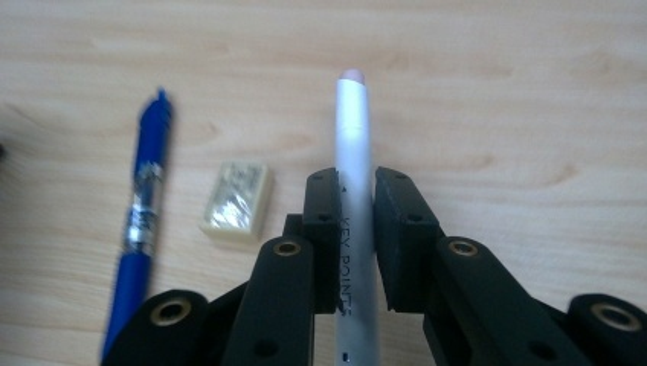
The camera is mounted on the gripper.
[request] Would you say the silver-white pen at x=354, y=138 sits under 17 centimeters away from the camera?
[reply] yes
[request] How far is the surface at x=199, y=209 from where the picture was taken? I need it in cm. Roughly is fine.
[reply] 15 centimeters
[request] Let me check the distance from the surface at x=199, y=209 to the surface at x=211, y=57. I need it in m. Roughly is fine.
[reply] 0.10 meters
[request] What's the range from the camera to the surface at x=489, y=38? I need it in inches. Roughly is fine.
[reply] 7 inches
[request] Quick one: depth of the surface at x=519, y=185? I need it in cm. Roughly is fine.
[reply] 14 centimeters
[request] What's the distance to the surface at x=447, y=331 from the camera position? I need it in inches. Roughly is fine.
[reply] 3 inches
